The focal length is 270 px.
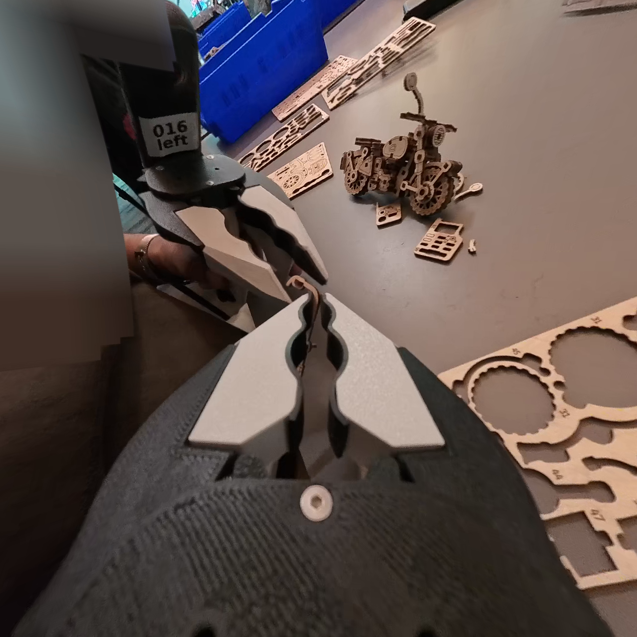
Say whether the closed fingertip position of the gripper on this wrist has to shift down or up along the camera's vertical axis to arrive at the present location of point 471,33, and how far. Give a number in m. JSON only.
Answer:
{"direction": "up", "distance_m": 0.346}

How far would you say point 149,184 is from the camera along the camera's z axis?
0.185 metres

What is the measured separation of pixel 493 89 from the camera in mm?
263

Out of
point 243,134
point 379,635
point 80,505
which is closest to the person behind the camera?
point 379,635

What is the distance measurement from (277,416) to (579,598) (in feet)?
0.204

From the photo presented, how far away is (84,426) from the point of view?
137 mm

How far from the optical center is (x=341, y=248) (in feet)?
0.823

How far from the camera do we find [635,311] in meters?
0.128

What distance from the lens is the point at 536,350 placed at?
0.453ft

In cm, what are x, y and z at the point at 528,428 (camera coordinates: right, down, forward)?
(10.0, 5.2, 12.7)

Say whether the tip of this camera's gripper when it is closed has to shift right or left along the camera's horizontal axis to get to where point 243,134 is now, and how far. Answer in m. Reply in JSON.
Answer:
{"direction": "left", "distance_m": 0.159}

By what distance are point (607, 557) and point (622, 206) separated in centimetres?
18.0

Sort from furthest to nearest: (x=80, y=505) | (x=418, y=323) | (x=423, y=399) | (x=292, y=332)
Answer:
(x=418, y=323), (x=80, y=505), (x=292, y=332), (x=423, y=399)

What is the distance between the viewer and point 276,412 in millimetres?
71

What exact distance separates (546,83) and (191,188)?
314mm

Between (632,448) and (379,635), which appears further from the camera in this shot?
(632,448)

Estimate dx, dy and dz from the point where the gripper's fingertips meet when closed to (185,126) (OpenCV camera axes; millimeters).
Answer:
(-96, -125, 41)

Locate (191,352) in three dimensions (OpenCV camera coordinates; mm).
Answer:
(-107, 29, 225)

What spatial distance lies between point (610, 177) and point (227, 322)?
30.8 centimetres

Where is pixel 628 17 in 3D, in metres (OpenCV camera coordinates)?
(0.265, -0.257, 0.228)

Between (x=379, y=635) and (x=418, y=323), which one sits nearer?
(x=379, y=635)

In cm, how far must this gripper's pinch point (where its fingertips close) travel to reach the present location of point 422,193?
12.9

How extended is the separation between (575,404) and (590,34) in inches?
13.37

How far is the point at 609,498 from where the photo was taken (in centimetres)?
10.5

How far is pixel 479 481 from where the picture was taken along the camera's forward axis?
5.7 cm

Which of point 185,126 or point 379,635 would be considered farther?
point 185,126

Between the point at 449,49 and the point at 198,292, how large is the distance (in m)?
0.440
